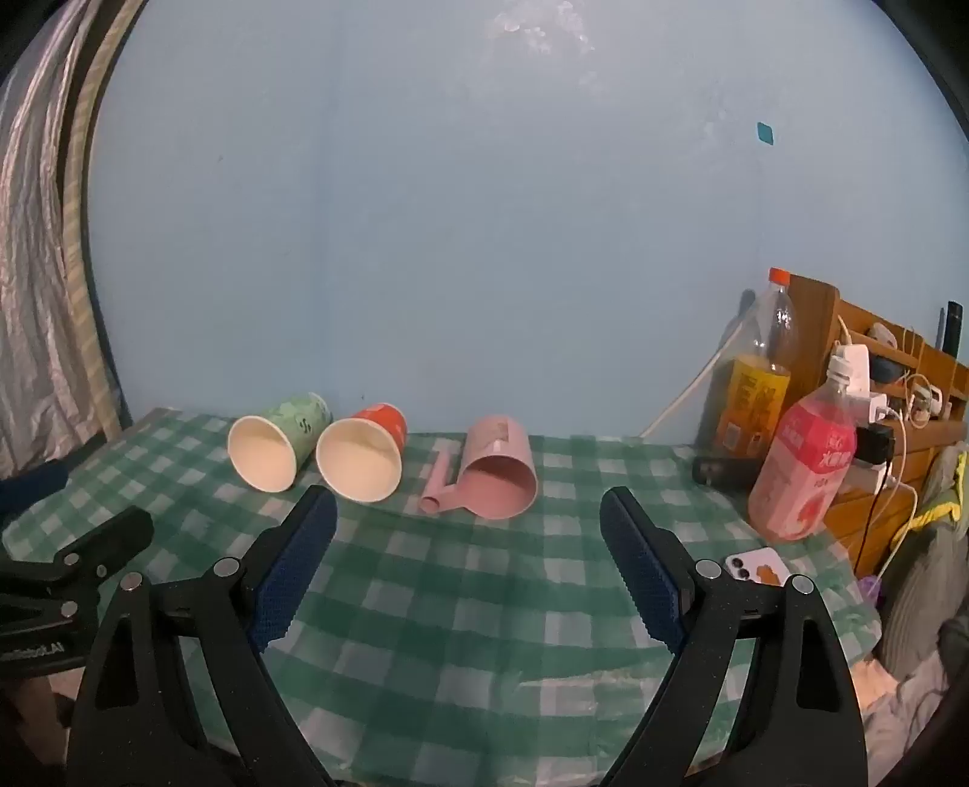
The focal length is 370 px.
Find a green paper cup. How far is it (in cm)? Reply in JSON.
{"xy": [271, 444], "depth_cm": 38.5}
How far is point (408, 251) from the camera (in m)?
0.41
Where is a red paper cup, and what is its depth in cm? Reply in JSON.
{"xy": [361, 449], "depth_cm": 37.4}
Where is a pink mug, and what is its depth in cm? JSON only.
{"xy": [496, 485], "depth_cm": 37.2}
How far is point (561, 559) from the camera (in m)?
0.30
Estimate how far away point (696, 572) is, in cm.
6.6
